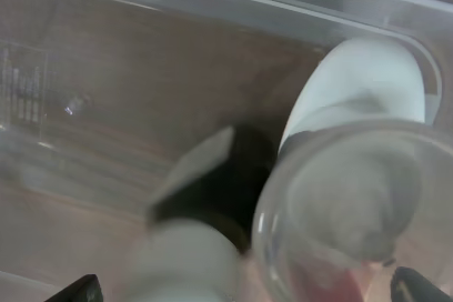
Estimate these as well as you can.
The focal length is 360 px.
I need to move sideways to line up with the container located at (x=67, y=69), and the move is 8.9 cm left.
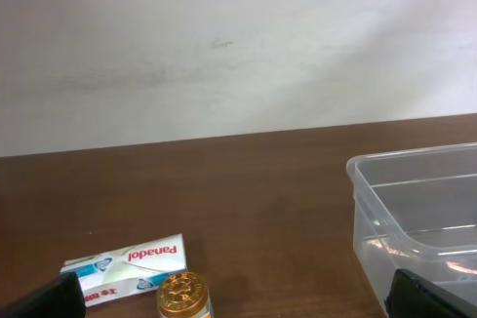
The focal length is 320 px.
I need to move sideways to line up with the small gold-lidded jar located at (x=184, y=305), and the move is 4.0 cm left.
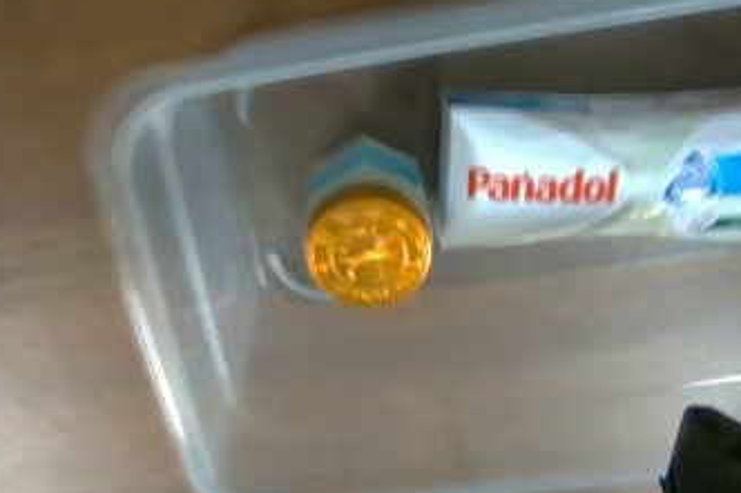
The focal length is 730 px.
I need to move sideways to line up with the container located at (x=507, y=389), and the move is 7.7 cm right.
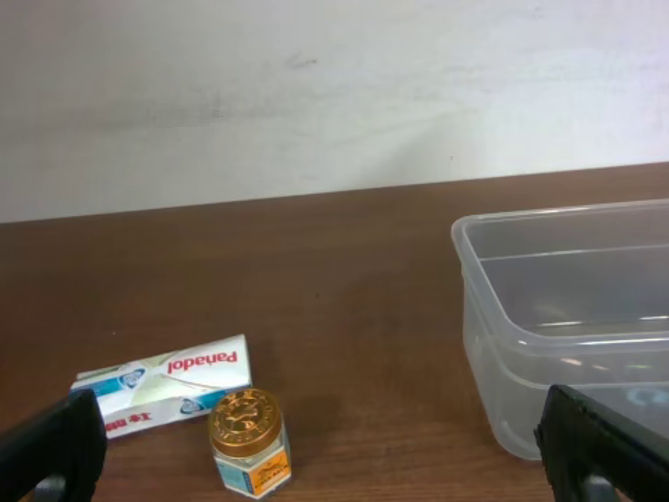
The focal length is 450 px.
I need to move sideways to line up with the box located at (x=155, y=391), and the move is 11.2 cm left.
